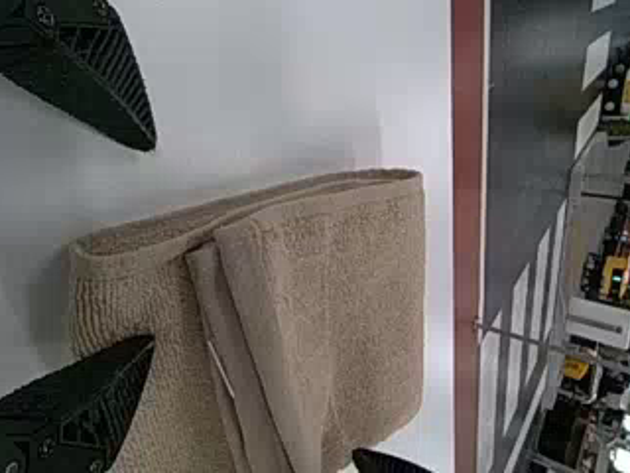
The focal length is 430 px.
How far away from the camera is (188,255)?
0.619 feet

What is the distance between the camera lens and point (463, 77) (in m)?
2.431

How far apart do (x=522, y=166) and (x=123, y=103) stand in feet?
13.396

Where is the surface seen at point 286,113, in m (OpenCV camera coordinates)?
(-0.017, -0.072, 0.249)

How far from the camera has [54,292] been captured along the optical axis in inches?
6.93

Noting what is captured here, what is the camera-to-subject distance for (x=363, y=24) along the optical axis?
11.34 inches

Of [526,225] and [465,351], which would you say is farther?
[526,225]

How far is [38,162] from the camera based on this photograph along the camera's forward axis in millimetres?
161

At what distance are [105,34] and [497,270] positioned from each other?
3917mm

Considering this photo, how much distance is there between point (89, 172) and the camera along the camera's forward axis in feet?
0.578

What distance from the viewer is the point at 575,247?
6761mm

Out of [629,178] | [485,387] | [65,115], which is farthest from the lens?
[629,178]

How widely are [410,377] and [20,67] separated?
0.893 ft

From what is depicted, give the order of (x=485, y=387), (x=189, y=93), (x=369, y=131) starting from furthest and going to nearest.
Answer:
(x=485, y=387) > (x=369, y=131) > (x=189, y=93)

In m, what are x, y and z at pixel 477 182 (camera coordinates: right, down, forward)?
(1.114, -0.372, 2.900)

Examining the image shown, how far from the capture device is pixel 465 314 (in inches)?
126.32

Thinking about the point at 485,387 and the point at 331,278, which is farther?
the point at 485,387

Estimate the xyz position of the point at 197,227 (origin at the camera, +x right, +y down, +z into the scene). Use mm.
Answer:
(-52, -4, 192)

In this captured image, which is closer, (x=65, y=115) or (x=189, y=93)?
(x=65, y=115)

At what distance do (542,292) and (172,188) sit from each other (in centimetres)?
609.9

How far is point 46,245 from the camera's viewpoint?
169 mm

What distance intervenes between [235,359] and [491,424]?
5.110m

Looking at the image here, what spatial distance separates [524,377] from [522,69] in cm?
400.9
